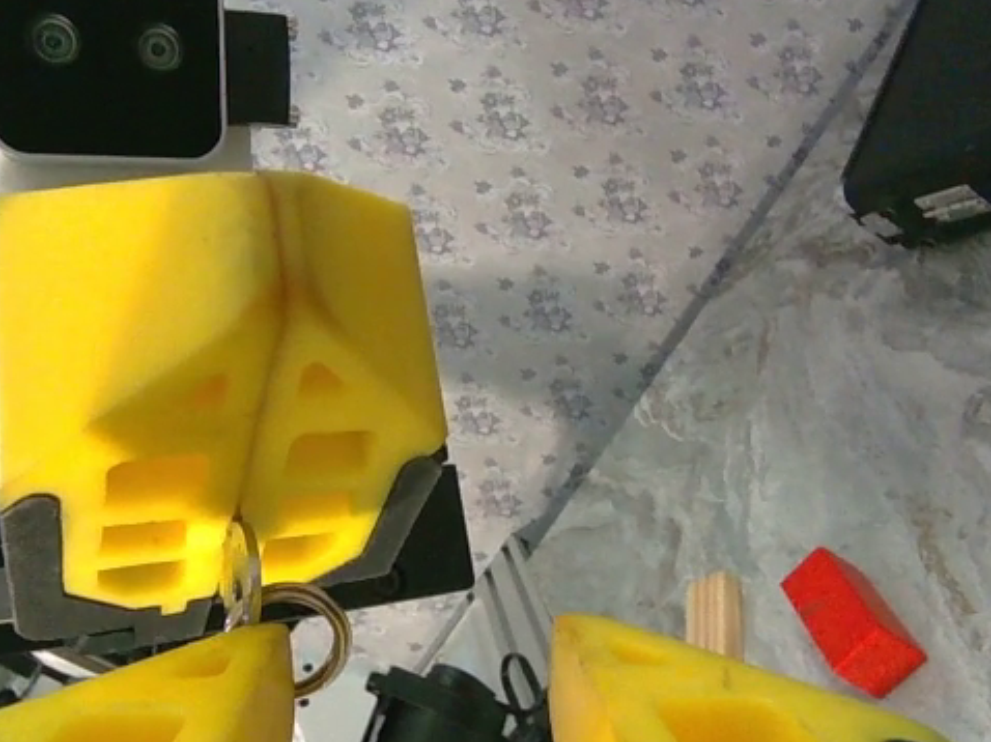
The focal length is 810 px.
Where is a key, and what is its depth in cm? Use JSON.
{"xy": [239, 571], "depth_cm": 9.6}
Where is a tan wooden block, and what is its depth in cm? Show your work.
Location: (716, 606)
Edge pixels: (685, 615), (743, 615)
Size in the image = 743 - 685 = 58 px
Physical size ≈ 3.2 cm
Distance = focal length * physical size / size in the image = 810 * 3.2 / 58 = 44.7 cm
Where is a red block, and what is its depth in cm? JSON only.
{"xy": [851, 622], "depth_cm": 35.3}
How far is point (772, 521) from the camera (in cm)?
47.4
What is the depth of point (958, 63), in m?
0.437
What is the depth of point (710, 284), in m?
0.737
